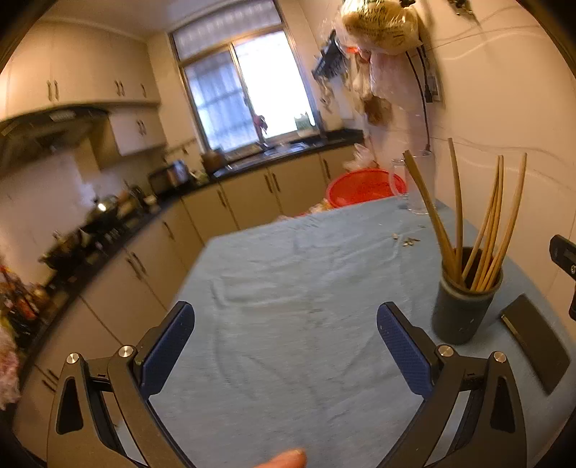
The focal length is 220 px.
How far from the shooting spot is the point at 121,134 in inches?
46.91

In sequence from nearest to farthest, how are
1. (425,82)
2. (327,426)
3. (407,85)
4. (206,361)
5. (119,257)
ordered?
(327,426) → (206,361) → (425,82) → (407,85) → (119,257)

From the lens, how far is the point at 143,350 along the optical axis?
6.4cm

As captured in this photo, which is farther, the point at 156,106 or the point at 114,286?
the point at 156,106

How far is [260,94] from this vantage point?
1.775 meters

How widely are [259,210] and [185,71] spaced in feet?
5.727

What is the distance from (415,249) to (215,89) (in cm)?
227.3

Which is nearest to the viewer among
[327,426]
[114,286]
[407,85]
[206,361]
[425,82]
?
[327,426]

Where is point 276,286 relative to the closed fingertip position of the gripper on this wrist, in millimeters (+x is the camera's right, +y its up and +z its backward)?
(-18, -52, -281)

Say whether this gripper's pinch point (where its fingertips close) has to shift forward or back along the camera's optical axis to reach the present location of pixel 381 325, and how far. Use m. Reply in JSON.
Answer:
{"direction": "back", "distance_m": 0.030}

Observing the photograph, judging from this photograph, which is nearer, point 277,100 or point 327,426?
point 327,426

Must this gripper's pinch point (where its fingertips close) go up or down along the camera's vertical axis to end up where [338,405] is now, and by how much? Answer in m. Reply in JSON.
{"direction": "down", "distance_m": 0.150}

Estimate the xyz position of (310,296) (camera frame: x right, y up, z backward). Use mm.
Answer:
(42, -95, -363)

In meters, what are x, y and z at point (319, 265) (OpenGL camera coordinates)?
(0.066, -0.051, -0.429)

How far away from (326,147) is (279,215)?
2.000ft

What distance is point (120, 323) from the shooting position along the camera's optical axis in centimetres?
77.1

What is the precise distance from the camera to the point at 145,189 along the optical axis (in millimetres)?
1841

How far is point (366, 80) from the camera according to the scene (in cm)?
75.4

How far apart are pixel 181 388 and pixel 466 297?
0.381 meters

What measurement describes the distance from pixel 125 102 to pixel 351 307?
2000 mm

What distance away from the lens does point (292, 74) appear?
1671mm

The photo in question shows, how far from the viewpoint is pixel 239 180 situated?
1528 millimetres

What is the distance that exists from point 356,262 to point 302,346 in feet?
0.638

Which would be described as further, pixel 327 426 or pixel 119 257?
pixel 119 257

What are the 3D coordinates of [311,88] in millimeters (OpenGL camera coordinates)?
(231, 1381, -1675)

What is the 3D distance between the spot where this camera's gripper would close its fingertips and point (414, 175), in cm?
17.6

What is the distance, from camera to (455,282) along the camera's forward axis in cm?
18.7
